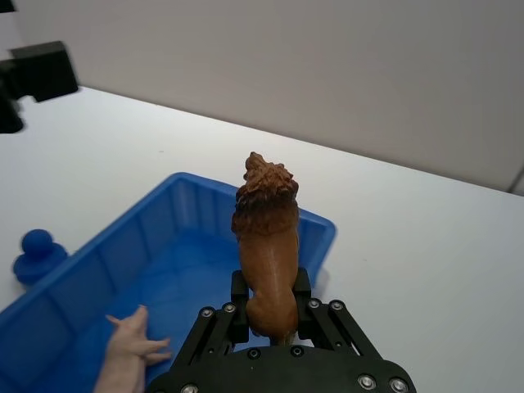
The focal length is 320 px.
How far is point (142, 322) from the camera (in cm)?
25.8
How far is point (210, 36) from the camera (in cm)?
52.1
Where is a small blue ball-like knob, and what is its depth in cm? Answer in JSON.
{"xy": [37, 241], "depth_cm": 30.0}
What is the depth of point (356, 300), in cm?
31.4
